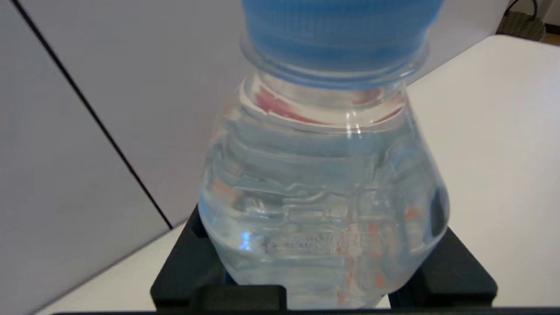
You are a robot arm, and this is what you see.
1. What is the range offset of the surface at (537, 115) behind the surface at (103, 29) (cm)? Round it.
24
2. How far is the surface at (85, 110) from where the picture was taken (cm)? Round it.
23
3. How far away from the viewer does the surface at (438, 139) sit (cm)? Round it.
44
